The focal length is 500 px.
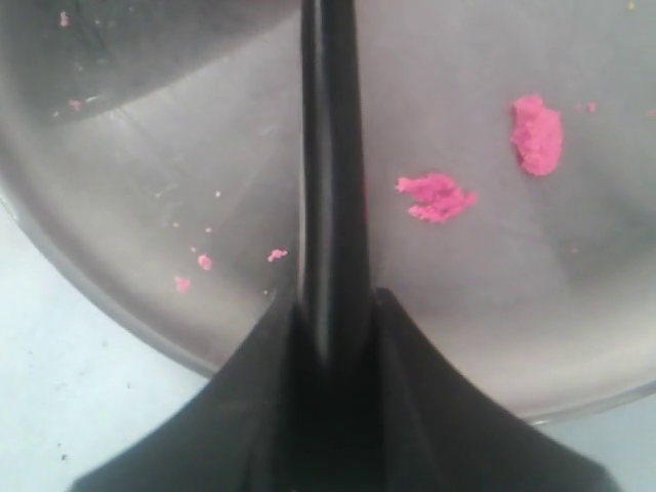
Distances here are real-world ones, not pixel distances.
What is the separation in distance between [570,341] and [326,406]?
0.231 feet

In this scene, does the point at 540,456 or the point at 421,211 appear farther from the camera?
the point at 421,211

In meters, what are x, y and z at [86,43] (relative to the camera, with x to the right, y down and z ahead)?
(-0.063, -0.048, 0.134)

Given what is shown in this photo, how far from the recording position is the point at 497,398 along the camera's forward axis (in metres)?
0.129

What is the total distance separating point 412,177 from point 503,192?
2.5 centimetres

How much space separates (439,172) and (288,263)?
0.048 metres

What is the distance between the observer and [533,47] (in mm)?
136

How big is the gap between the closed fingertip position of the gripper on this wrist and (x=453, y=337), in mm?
36

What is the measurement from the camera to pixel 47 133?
0.130 m

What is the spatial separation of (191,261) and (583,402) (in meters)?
0.106

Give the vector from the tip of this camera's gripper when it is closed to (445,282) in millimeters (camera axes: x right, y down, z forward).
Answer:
(31, -18, 19)

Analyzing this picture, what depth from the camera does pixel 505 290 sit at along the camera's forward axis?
13.8 cm

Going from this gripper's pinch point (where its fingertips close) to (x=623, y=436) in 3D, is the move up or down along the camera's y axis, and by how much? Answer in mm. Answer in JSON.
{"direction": "down", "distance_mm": 25}

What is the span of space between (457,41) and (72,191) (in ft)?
0.355

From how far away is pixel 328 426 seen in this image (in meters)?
0.102

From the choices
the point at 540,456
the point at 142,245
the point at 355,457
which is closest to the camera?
the point at 540,456

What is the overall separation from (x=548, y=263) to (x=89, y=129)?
12.8 cm

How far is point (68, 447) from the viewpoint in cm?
14.0

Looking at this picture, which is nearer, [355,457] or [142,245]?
[355,457]

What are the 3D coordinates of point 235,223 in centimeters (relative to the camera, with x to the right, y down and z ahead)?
(-2.5, 0.0, 13.7)

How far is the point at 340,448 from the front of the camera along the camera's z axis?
0.102 m

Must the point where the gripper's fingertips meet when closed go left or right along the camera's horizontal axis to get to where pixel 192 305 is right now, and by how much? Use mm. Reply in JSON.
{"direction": "left", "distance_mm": 37}

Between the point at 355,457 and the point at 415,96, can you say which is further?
the point at 415,96

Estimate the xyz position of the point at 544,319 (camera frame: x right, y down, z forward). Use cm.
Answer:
(5.8, 2.5, 13.6)

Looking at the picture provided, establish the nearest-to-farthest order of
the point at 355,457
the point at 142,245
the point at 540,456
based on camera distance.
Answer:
the point at 540,456 < the point at 355,457 < the point at 142,245

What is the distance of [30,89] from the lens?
13.0 centimetres

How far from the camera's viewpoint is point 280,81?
0.136 meters
